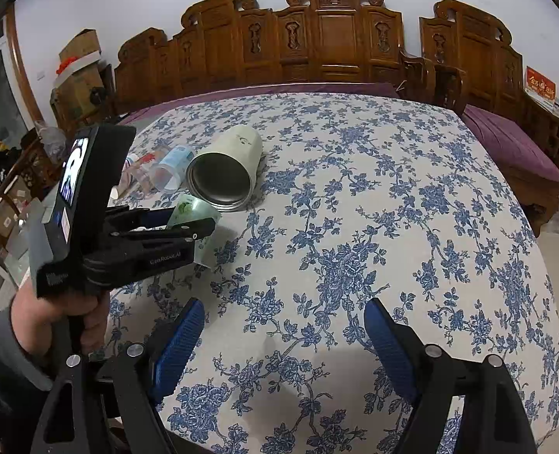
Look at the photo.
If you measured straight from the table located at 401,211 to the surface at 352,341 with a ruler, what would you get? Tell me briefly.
It's about 18.3 cm.

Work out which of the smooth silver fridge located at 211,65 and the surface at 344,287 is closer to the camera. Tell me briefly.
I'd need a view that shows the smooth silver fridge, and this one doesn't.

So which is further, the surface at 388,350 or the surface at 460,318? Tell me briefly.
It's the surface at 460,318.

